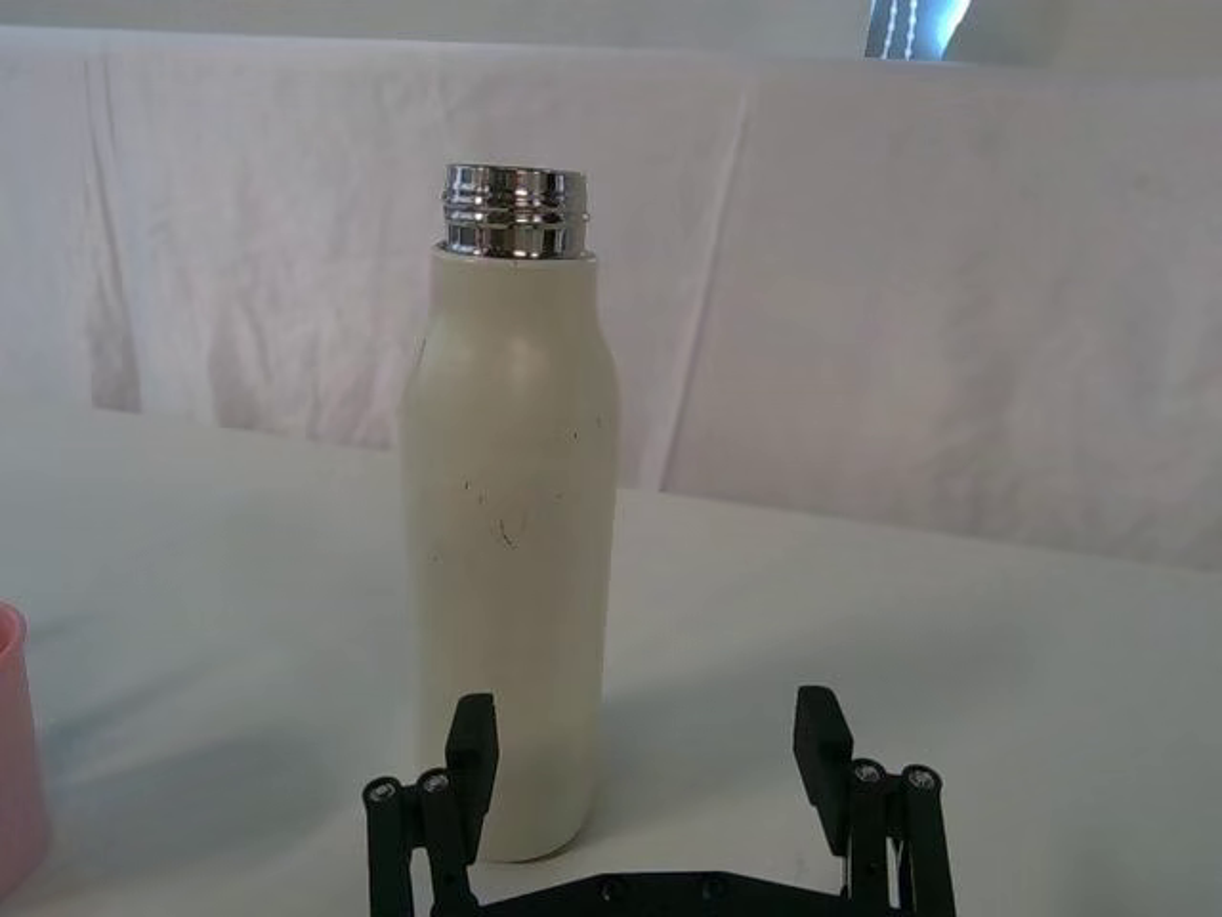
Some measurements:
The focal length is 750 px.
- Am I right that the bottle is wider than 3 centimetres?
= yep
- Estimate the distance between the camera and the bottle. (Unit: centimetres)
= 20.0
